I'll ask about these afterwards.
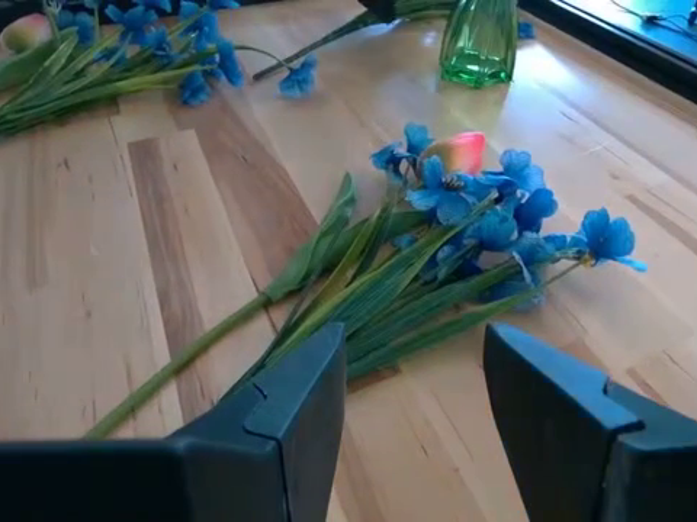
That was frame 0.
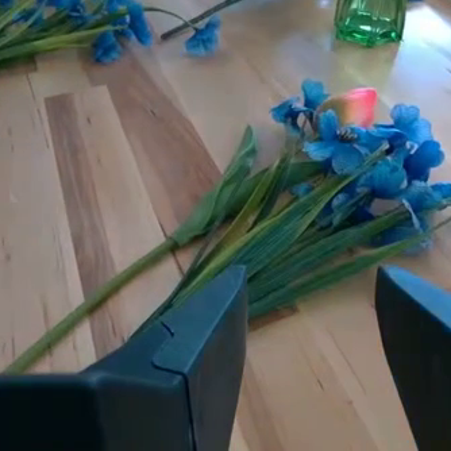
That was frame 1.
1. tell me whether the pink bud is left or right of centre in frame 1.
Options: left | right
right
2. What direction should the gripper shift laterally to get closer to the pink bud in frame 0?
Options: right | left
right
